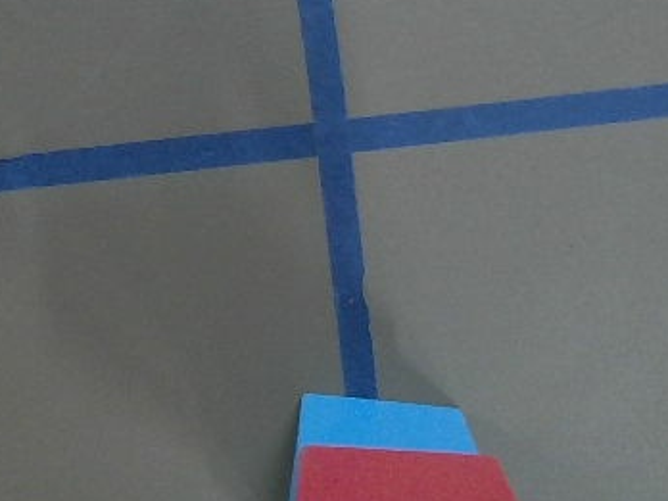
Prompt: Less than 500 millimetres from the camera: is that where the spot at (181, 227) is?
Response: yes

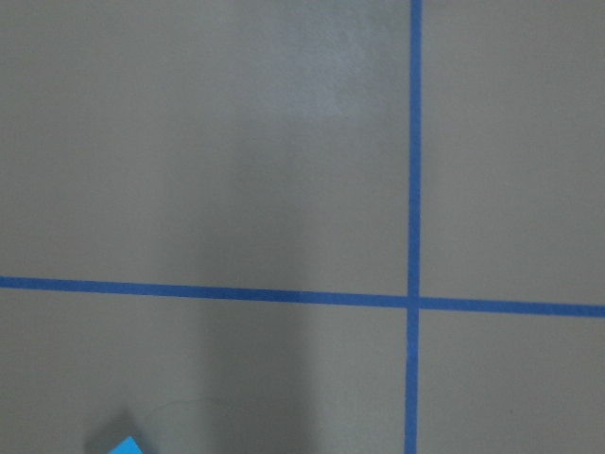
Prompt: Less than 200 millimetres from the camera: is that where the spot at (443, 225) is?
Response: no

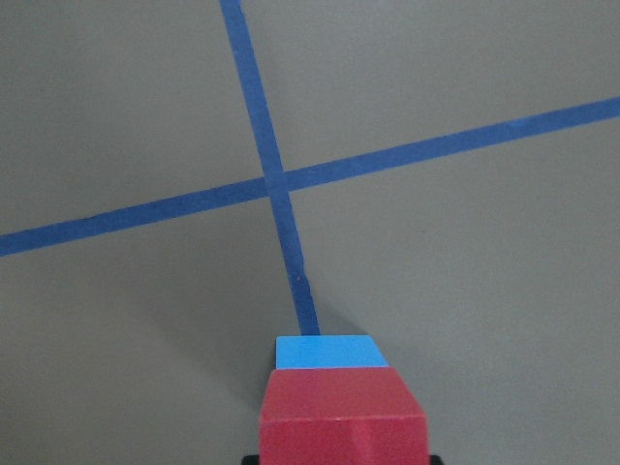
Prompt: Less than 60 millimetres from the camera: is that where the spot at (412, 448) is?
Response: no

